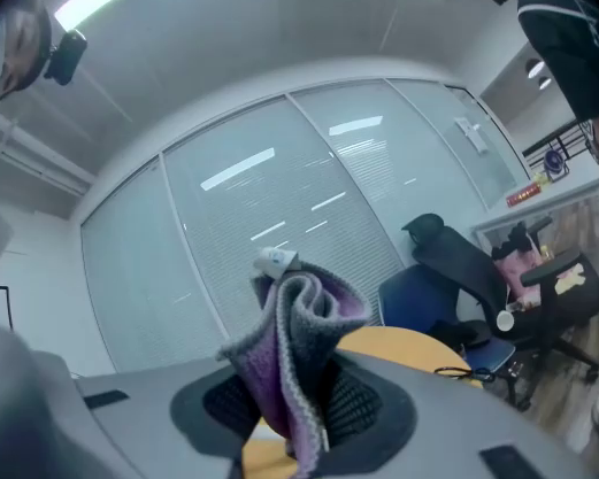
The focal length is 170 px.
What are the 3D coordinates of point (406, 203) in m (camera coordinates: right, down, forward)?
(0.701, -0.248, 1.044)

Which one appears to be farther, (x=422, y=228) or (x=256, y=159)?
(x=256, y=159)

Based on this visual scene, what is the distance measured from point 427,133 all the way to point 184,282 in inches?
86.36

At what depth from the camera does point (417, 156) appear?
3.802 ft

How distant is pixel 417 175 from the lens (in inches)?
43.79

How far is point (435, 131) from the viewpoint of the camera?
126.8cm

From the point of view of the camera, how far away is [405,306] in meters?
0.75

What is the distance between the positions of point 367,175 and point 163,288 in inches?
57.96

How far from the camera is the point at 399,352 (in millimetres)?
373

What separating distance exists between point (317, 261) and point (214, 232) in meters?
0.62

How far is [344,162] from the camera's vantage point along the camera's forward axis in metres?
1.09

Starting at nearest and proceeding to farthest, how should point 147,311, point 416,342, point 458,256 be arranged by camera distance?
point 416,342 < point 458,256 < point 147,311

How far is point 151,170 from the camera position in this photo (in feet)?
3.54

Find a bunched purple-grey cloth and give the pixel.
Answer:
(294, 352)

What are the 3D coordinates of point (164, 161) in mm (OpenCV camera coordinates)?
(-1017, -625, 1095)

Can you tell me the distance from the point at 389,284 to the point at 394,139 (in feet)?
3.64

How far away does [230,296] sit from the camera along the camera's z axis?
0.88m
